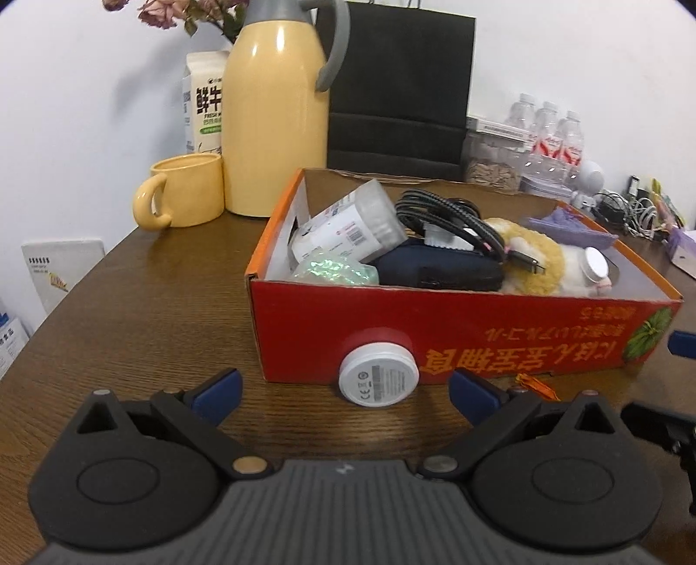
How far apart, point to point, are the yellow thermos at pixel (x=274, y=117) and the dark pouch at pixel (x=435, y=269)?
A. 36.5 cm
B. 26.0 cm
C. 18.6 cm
B
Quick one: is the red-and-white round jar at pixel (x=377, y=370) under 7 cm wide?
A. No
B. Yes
B
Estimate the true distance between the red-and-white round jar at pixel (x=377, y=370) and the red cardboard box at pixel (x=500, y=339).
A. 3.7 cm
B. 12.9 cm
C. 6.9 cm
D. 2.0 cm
C
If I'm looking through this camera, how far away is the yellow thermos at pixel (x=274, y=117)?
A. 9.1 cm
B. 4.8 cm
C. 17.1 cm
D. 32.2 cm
D
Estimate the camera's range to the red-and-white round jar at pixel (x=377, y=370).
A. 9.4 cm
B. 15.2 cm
B
